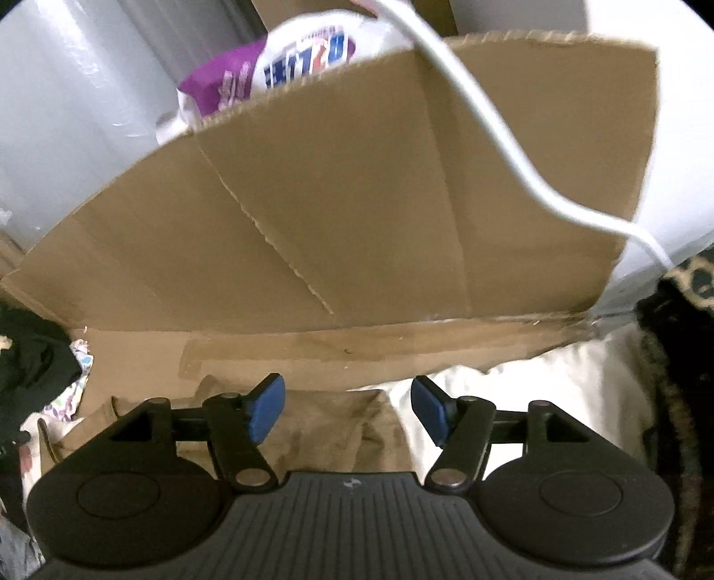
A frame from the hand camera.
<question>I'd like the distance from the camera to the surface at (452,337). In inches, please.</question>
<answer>Depth: 10.4 inches.</answer>
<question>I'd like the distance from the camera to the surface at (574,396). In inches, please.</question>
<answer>Depth: 7.0 inches.</answer>
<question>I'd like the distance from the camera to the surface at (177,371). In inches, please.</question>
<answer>Depth: 14.2 inches.</answer>
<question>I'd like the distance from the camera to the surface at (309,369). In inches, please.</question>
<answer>Depth: 11.7 inches.</answer>
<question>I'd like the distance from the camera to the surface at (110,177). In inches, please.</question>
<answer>Depth: 9.7 inches.</answer>
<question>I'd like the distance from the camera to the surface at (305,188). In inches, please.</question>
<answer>Depth: 6.8 inches.</answer>
